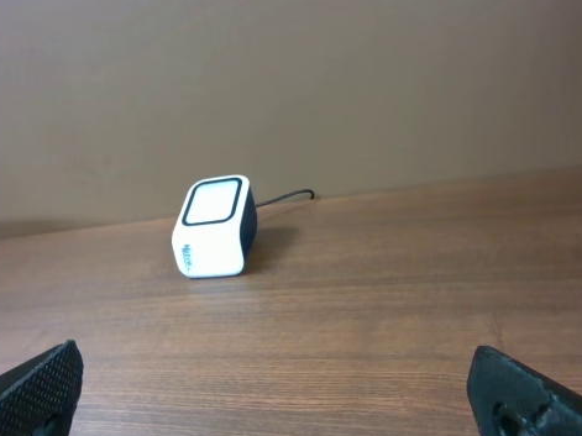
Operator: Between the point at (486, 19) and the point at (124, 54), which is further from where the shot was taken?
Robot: the point at (124, 54)
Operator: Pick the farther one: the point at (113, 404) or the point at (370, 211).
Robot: the point at (370, 211)
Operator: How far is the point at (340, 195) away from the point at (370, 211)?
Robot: 7.8 cm
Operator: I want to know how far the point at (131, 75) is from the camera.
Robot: 58.9 cm
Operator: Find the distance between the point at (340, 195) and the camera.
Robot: 62.7 cm
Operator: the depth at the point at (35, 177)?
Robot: 70.4 cm
